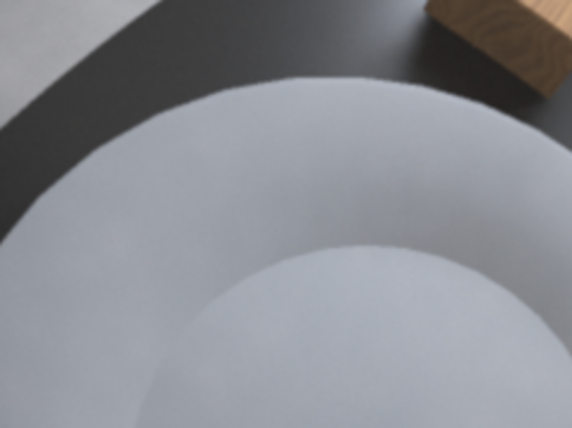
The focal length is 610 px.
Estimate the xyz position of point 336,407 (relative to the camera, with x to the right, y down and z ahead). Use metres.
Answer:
(0.011, 0.046, 0.139)

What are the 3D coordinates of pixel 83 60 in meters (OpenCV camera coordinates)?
(-0.064, -0.047, 0.179)

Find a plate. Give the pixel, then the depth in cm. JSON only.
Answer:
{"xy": [275, 365], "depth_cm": 14.2}

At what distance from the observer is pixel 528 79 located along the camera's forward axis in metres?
0.195

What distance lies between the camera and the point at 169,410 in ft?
0.441

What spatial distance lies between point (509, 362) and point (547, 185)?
5.3 centimetres

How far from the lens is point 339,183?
0.159 meters

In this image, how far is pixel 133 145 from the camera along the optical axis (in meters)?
0.150

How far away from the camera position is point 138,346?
13.8 centimetres

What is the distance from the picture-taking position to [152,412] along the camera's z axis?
0.438 feet

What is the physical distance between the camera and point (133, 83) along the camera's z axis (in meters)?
0.177

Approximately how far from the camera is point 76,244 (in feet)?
0.458
